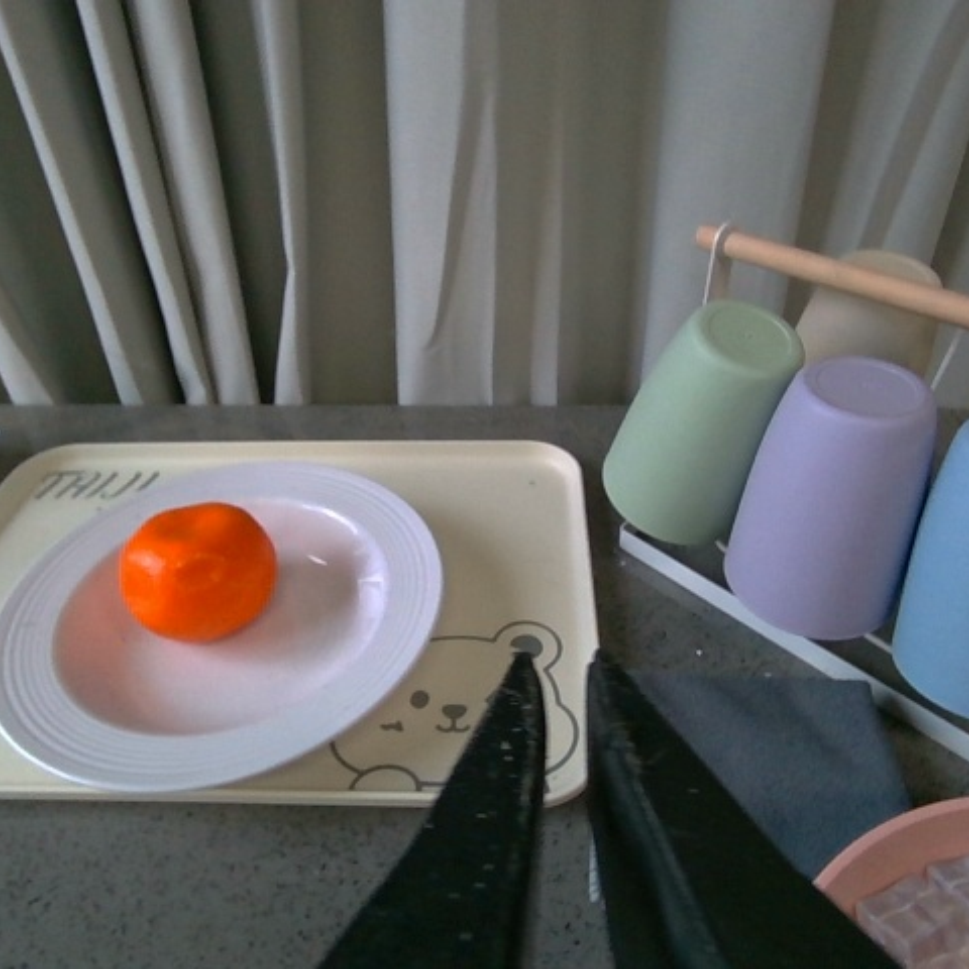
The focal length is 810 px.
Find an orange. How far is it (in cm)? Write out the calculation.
Location: (198, 566)
Edge pixels: (120, 572), (275, 572)
Span in the image = 275 - 120 = 155 px
Actual span: about 7.4 cm
Distance from the camera = focal length * actual span / span in the image = 810 * 7.4 / 155 = 38.7 cm
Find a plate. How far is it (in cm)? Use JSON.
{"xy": [118, 707], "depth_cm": 37.7}
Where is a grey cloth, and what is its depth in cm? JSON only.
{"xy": [800, 747], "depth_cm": 34.5}
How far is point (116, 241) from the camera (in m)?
0.551
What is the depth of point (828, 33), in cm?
42.7
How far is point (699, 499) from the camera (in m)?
0.382
